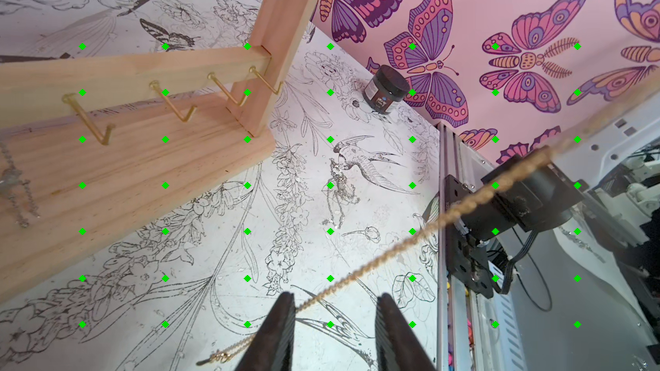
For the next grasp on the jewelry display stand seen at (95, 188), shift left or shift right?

left

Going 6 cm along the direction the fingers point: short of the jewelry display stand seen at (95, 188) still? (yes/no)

yes

